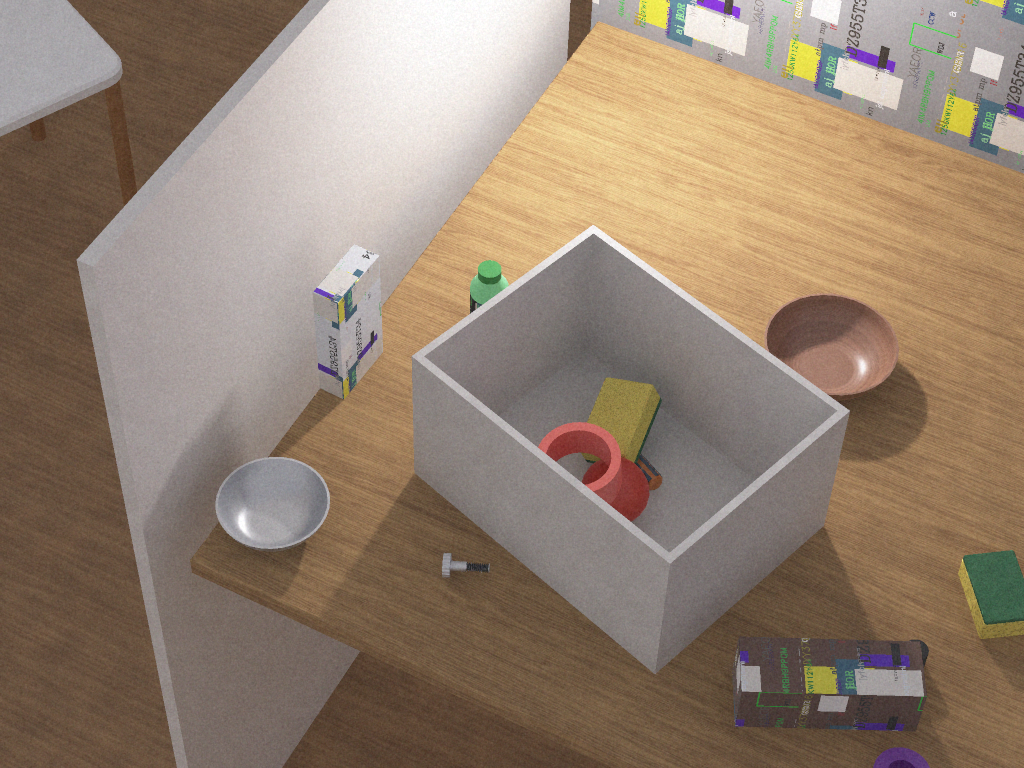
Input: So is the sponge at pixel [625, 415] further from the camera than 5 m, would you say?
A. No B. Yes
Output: A
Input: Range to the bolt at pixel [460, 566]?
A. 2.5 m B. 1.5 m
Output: A
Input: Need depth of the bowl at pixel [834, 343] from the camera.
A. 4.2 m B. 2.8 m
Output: B
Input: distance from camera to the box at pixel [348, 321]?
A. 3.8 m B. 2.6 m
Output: B
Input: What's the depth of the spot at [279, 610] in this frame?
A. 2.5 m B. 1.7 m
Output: A
